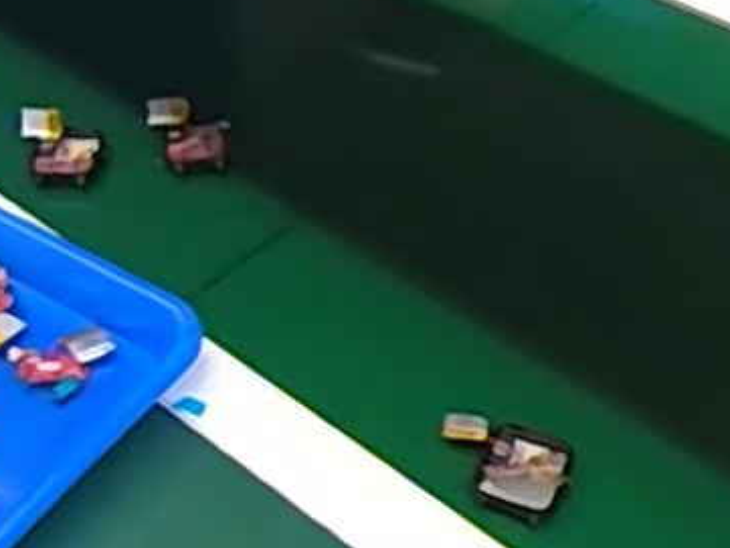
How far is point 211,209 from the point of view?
67.6 cm

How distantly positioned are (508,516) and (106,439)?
17.1cm

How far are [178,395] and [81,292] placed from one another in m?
0.083

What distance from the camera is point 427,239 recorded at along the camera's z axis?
141.2cm

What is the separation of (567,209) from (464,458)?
0.810 metres

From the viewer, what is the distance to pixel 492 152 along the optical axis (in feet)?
4.572

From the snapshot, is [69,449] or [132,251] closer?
[69,449]

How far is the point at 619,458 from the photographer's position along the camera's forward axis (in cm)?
57.6

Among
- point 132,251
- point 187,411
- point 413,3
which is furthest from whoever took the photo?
point 413,3

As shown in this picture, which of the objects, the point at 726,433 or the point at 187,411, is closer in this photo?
the point at 187,411

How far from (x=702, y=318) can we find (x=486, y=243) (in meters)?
0.233

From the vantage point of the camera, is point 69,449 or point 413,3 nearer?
point 69,449

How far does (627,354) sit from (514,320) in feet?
0.391

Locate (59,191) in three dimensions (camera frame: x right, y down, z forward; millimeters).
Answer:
(-163, -44, 703)

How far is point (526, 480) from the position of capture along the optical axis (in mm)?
560

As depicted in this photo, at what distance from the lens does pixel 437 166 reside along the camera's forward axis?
142.1cm

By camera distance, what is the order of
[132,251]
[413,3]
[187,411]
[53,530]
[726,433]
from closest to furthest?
[53,530]
[187,411]
[132,251]
[726,433]
[413,3]

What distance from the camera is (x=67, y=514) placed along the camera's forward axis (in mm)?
528

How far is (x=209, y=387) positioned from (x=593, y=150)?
0.826 m

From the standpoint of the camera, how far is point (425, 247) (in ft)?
4.626

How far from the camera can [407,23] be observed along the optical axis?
1.461 m

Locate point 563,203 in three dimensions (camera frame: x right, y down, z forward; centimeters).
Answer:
(20.2, -7.2, 135.5)

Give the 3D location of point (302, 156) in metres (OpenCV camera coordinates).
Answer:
(-0.070, -0.132, 1.482)
